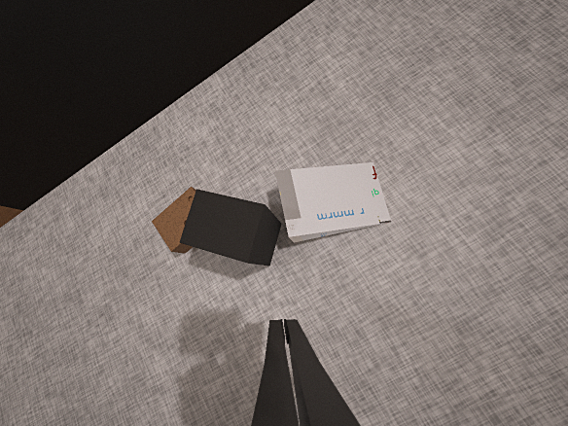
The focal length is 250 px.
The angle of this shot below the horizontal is 74°.
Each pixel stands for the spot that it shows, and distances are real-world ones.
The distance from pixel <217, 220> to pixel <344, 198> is 13.3 centimeters.
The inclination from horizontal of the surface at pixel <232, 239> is 0°.
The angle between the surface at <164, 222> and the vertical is 90°.
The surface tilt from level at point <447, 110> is 0°.
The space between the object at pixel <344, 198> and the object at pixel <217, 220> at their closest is 0.9 centimeters.
